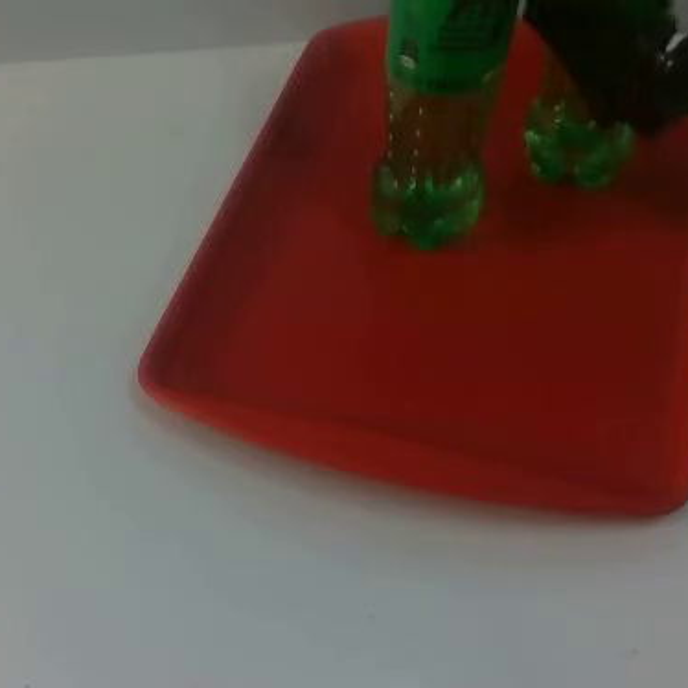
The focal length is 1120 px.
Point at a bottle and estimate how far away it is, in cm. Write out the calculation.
Location: (449, 45)
Edges: (386, 114), (487, 126)
Apparent size = √((487 − 386)² + (126 − 114)²) = 102 px
Physical size ≈ 5.0 cm
Distance = focal length × physical size / apparent size = 1120 × 5.0 / 102 = 54.9 cm
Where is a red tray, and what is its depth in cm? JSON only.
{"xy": [519, 366], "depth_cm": 55.1}
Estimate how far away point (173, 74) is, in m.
0.724
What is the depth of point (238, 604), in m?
0.467
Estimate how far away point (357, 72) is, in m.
0.706
